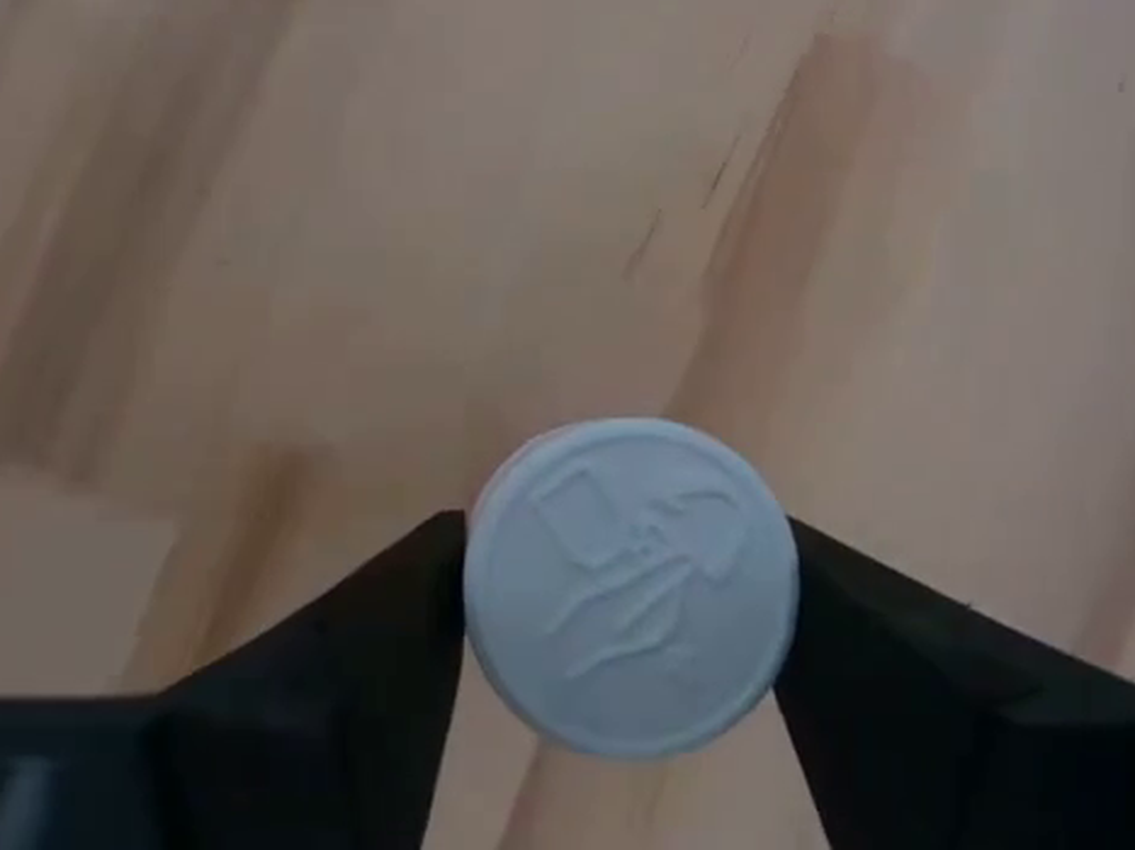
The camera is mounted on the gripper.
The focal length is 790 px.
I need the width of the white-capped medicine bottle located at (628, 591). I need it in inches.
1.5 inches
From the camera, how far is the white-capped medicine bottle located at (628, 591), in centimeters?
8.4 centimeters
